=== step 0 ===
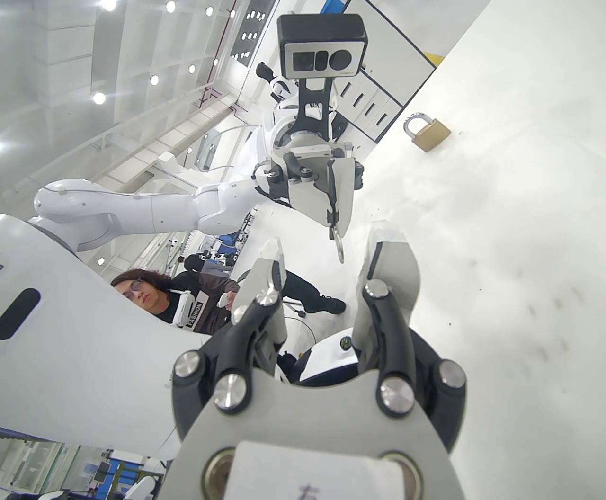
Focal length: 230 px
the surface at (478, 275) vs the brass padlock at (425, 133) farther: the brass padlock at (425, 133)
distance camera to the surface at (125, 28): 2.920 m
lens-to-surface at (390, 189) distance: 0.399 m
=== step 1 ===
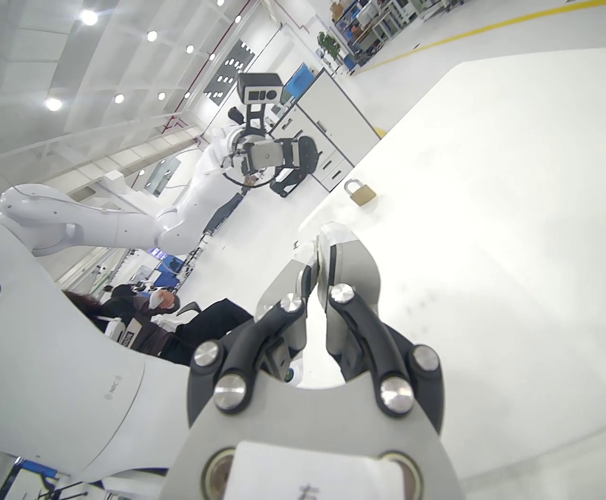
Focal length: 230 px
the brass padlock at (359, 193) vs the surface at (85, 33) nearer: the brass padlock at (359, 193)
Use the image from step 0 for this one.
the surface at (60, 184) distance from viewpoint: 0.375 m
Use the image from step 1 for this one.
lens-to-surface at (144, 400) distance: 0.378 m
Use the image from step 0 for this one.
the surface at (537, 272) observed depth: 0.163 m
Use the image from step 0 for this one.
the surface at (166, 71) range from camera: 4.275 m
